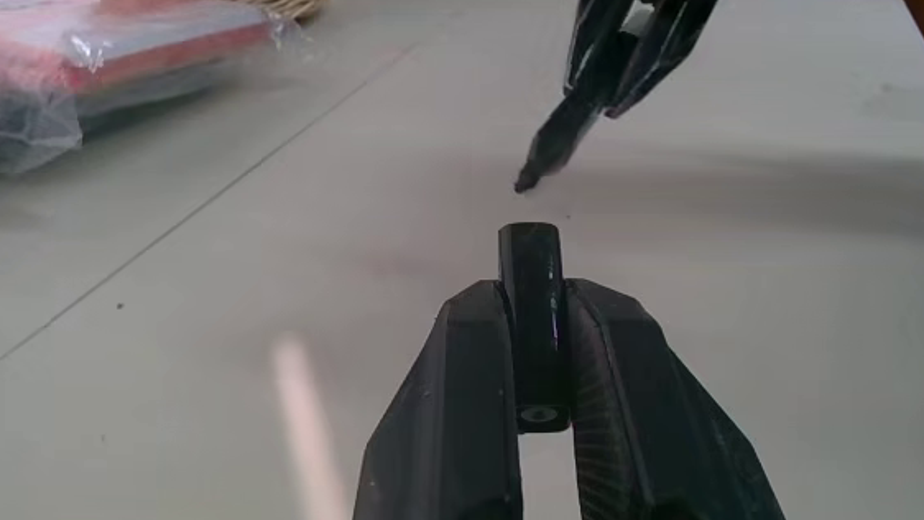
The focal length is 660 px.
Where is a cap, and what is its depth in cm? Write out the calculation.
Location: (533, 285)
Opposite edges: (527, 223), (546, 431)
Apparent size = √((546 - 527)² + (431 - 223)²) = 209 px
True size ≈ 3.1 cm
Depth = focal length · true size / apparent size = 660 · 3.1 / 209 = 9.8 cm
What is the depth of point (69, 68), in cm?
33.2
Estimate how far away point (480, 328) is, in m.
0.08
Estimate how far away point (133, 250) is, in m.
0.31
